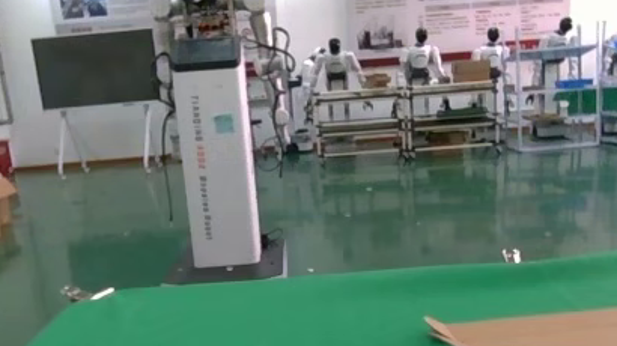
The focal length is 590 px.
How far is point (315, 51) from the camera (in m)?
6.86
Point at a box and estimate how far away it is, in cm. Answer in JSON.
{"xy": [467, 72], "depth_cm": 599.8}
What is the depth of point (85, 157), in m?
6.99
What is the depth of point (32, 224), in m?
4.81
